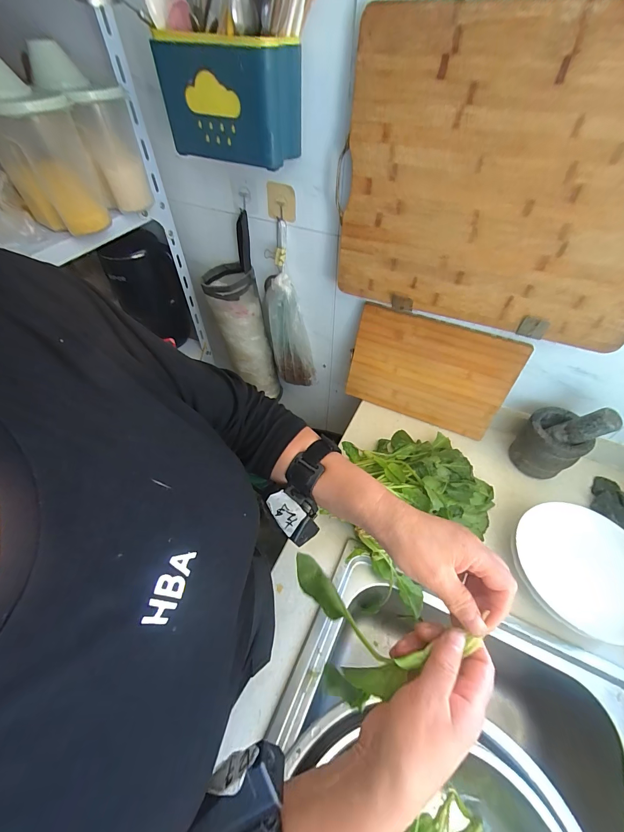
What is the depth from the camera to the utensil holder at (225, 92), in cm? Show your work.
Opposite edges: (163, 100), (301, 100)
Actual size across the view: about 19.6 cm
Apparent size = 301 - 163 = 138 px
Focal length: about 330 px
Depth = focal length * actual size / apparent size = 330 * 19.6 / 138 = 46.9 cm
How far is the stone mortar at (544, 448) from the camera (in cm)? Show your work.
Opposite edges: (514, 467), (576, 417)
Actual size across the view: about 15.4 cm
Apparent size = sqrt((576 - 514)^2 + (467 - 417)^2) = 80 px
Depth = focal length * actual size / apparent size = 330 * 15.4 / 80 = 63.5 cm
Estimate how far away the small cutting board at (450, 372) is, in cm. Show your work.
Opposite edges: (353, 347), (511, 389)
Actual size across the view: about 34.0 cm
Apparent size = sqrt((511 - 353)^2 + (389 - 347)^2) = 163 px
Depth = focal length * actual size / apparent size = 330 * 34.0 / 163 = 68.8 cm
